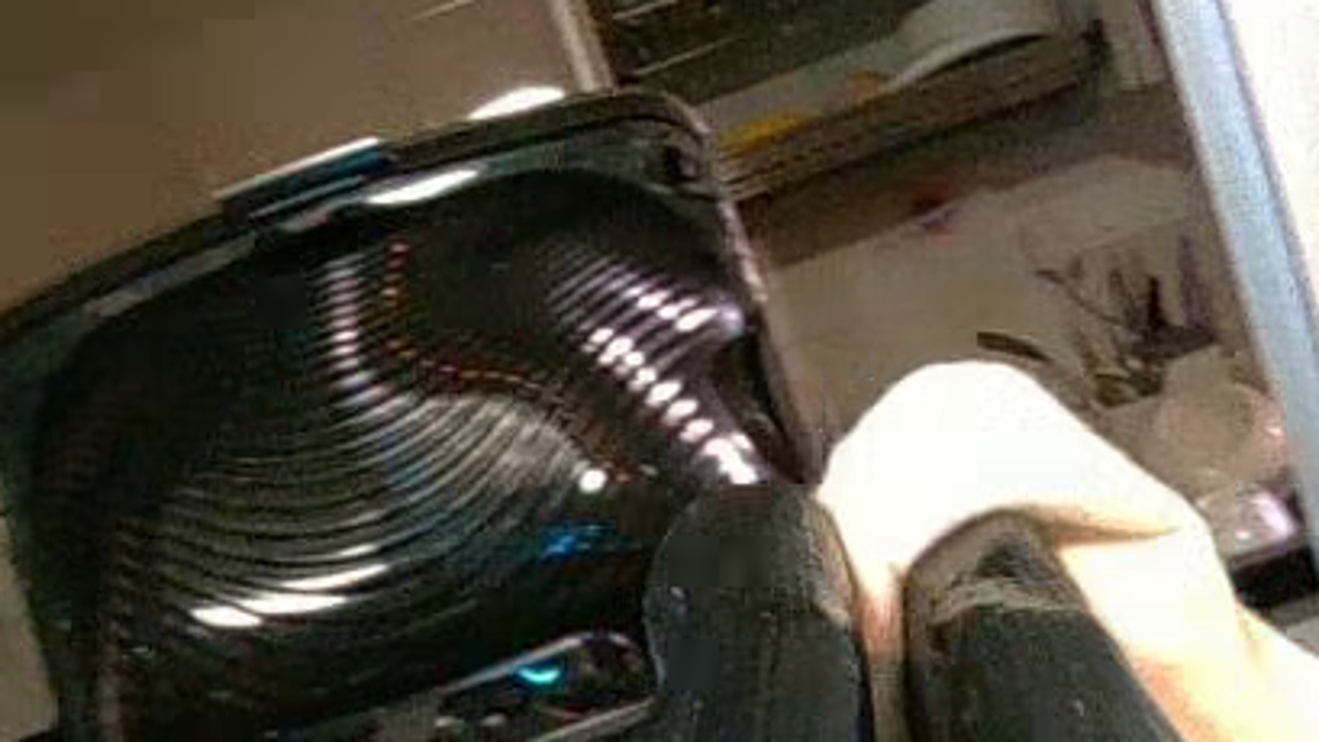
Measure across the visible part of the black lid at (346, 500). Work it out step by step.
Physical size ≈ 48.1 cm
Edges: (36, 625), (758, 336)
Size in the image = √((758 - 36)² + (625 - 336)²) = 778 px
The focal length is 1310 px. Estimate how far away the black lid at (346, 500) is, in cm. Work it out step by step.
Depth = focal length · physical size / size in the image = 1310 · 48.1 / 778 = 81.0 cm
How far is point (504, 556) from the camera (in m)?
0.794
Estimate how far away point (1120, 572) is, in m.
0.097
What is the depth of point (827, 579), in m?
0.082
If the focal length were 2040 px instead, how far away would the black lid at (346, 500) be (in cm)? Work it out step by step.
Depth = focal length · physical size / size in the image = 2040 · 48.1 / 778 = 126.1 cm
